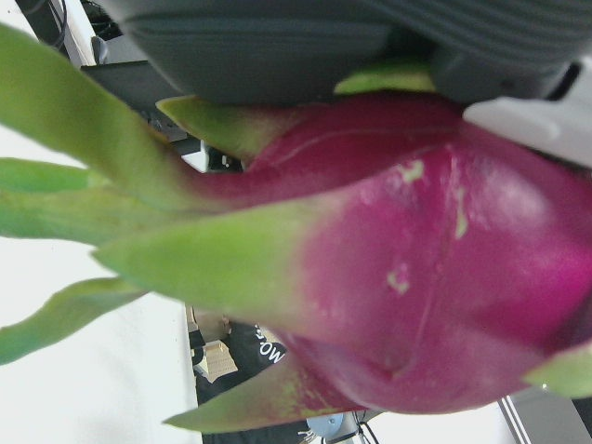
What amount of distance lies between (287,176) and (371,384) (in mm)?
50

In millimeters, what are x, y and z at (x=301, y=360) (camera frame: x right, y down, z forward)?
(1, 36, 113)

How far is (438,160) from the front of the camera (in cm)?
7.5

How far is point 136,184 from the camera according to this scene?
9.4cm

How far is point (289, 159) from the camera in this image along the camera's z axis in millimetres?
86

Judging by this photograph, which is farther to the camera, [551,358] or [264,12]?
[551,358]

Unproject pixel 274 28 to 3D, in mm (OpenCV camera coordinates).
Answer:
(-3, -31, 69)

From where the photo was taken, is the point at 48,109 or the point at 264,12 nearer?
the point at 264,12

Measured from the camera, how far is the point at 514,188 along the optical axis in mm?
77

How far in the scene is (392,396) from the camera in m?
0.093

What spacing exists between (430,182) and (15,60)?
0.266 ft

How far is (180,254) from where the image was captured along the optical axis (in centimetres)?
8.3

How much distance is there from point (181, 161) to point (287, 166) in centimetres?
2.6

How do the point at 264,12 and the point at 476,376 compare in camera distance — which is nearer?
the point at 264,12

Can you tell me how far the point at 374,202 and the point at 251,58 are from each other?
3.4cm

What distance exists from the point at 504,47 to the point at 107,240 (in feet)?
0.285

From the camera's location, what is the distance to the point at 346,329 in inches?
3.32

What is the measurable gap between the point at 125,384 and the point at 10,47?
2.619 feet

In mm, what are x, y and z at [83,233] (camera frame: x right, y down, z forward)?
(-50, 3, 101)

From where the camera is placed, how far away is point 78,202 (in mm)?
102

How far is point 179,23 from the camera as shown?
7.0cm
